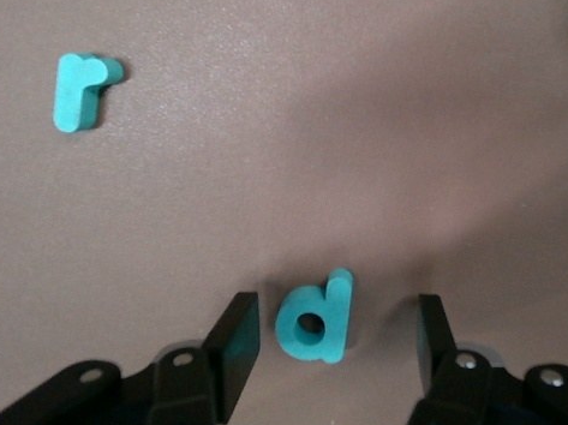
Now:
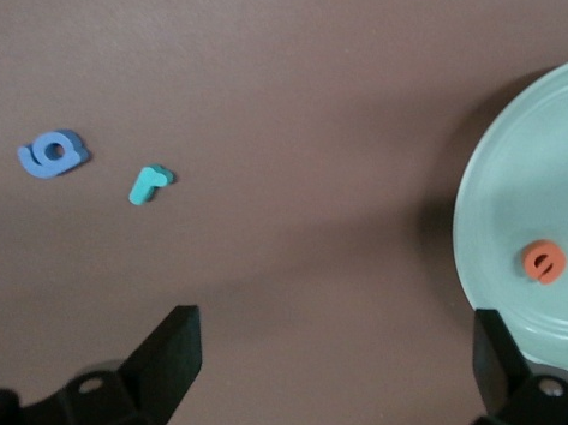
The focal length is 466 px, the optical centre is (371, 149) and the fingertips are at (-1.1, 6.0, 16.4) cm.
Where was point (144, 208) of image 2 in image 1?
[90, 142]
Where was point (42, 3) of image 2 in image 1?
out of view
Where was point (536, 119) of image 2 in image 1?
out of view
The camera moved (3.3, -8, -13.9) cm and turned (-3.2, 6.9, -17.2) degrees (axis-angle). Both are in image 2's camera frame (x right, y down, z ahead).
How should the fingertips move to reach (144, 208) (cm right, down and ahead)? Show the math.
Match in image 1: (90, 142)
Lens distortion: small
Without the rotation = (90, 142) rotated by (3.2, -6.9, 17.2) degrees = (26, 15)
Shift in y = 15 − 208 = -193 px
Pixels from centre = 15 − 149 = -134 px
Depth = (focal length × move down − pixels from centre × move ahead) / shift = (466 × (-8) − (-134) × (-13.9)) / (-193) = (-3728 − 1862.6) / (-193) = -5590.6 / (-193) = 29.0 cm
Right of the camera ≈ -14.3 cm
Down from the camera ≈ 3.7 cm
Offset = (right, down, depth) − fingertips = (-14.3, 3.7, 29.0) − (-1.1, 6.0, 16.4) = (-13.2, -2.3, 12.6) cm
Between the fingers? no
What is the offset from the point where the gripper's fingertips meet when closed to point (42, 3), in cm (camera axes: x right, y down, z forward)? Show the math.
Match in image 1: out of view, so can't triangulate
Depth by eye ≈ 25.9 cm
Right of the camera ≈ -18.5 cm
Down from the camera ≈ -8.3 cm
Offset = (right, down, depth) − fingertips = (-18.5, -8.3, 25.9) − (-1.1, 6.0, 16.4) = (-17.4, -14.3, 9.5) cm
Between the fingers? no
